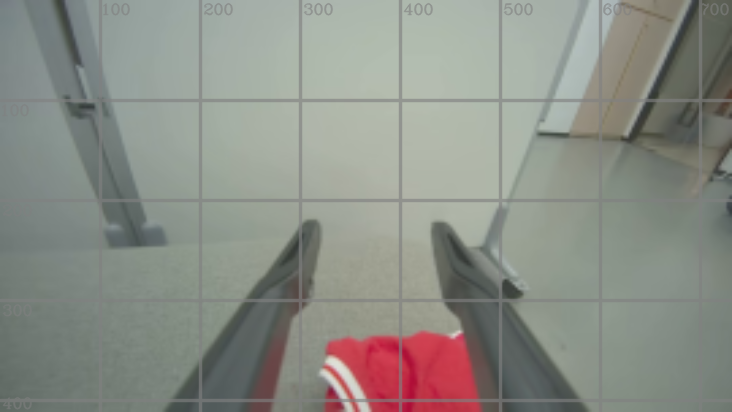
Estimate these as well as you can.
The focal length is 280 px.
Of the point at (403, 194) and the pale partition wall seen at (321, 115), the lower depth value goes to the pale partition wall seen at (321, 115).
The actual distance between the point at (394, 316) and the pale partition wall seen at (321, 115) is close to 448 millimeters.
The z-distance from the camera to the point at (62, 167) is 522 millimeters.
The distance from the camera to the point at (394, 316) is 305 millimeters.
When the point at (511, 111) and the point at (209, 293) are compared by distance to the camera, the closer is the point at (209, 293).
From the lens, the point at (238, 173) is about 616 millimeters away.
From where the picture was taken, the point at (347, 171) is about 680 millimeters away.
